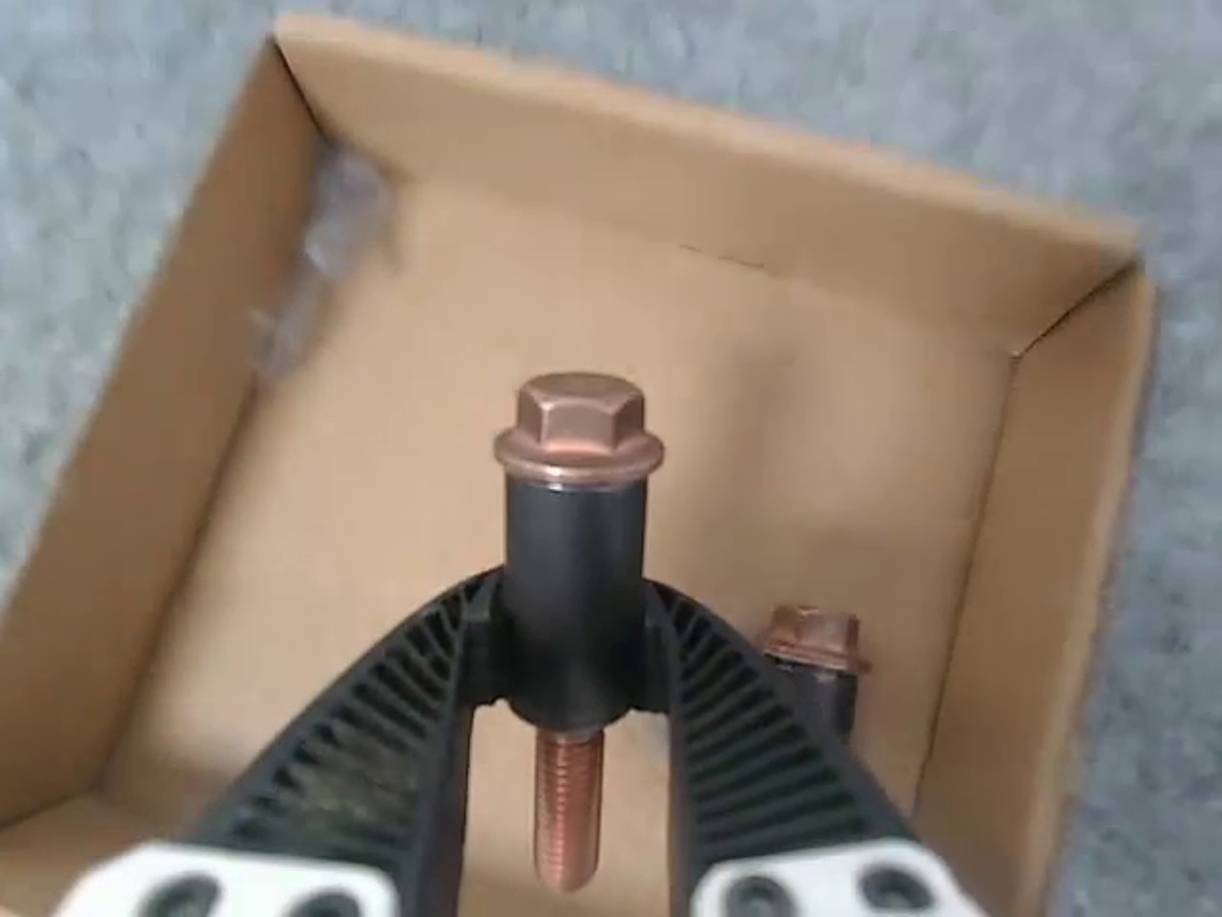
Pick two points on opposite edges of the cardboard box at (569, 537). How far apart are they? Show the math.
Actual span ≈ 18.0 cm
Opposite edges: (78, 450), (1093, 631)
Span in pixels = √((1093 − 78)² + (631 − 450)²) = 1031 px
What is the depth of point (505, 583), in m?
0.118
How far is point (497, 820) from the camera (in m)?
0.176
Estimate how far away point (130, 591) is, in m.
0.179
